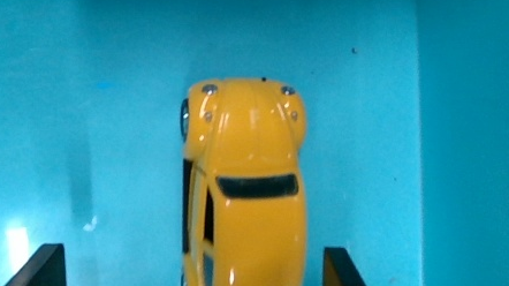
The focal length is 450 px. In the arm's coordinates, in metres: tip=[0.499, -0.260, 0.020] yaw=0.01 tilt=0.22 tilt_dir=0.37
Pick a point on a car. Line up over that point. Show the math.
Car: pixel (243, 213)
Where the gripper would land: (194, 245)
Error right in the image ≈ 0.017 m
Error up in the image ≈ 0.016 m
Image right, in the arm's axes = (cos(yaw), sin(yaw)) = (cos(0.01), sin(0.01)) = (1.000, 0.010)
Image up, in the arm's axes = (-sin(yaw), cos(yaw)) = (-0.010, 1.000)
Move = error right * image right + error up * image up = 0.017 * (1.000, 0.010) + 0.016 * (-0.010, 1.000) = (0.017, 0.016) m
Goal = tip + move = (0.499, -0.260) + (0.017, 0.016) = (0.516, -0.244) m
Distance to move = sqrt(0.017^2 + 0.016^2) = 0.023 m
Lined up already (within 0.02 m)? 0.023 >= 0.02, so no
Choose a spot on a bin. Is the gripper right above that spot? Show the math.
Bin: pixel (30, 105)
Where the gripper would land: (194, 245)
Error right in the image ≈ -0.066 m
Error up in the image ≈ 0.055 m
Image right, in the arm's axes = (cos(yaw), sin(yaw)) = (cos(0.01), sin(0.01)) = (1.000, 0.010)
Image up, in the arm's axes = (-sin(yaw), cos(yaw)) = (-0.010, 1.000)
Move = error right * image right + error up * image up = -0.066 * (1.000, 0.010) + 0.055 * (-0.010, 1.000) = (-0.067, 0.054) m
Goal = tip + move = (0.499, -0.260) + (-0.067, 0.054) = (0.432, -0.206) m
Distance to move = sqrt((-0.067)^2 + 0.054^2) = 0.086 m
Lined up (within 0.02 m)? 0.086 >= 0.02, so no
